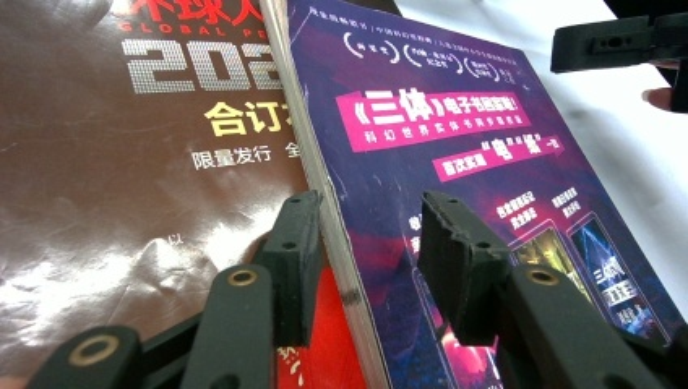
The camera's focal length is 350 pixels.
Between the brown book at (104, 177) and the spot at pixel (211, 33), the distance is 7.1 cm.
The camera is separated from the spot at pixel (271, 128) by 12.6 cm.
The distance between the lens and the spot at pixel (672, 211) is 25.0 cm.
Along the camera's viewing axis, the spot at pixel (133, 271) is 8.8 cm out.
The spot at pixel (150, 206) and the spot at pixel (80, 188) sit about 1.7 cm from each other.
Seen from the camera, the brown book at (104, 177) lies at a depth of 9.5 cm.
